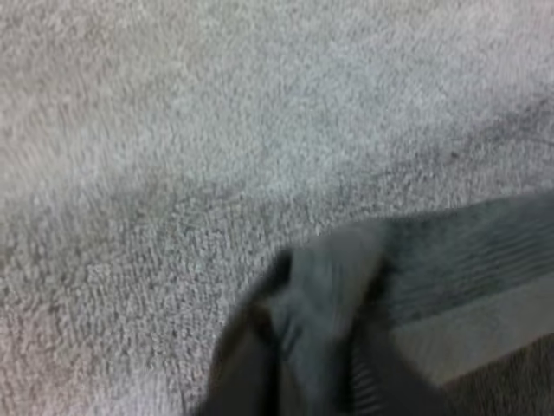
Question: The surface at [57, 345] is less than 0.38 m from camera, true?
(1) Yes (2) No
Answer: 1

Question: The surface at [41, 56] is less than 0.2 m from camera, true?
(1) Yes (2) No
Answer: 1

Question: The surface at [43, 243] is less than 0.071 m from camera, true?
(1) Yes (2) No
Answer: 2

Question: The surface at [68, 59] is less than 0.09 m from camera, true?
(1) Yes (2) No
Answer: 2

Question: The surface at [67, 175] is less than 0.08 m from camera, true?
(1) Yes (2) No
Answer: 2

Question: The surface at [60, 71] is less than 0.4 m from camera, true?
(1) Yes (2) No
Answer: 1

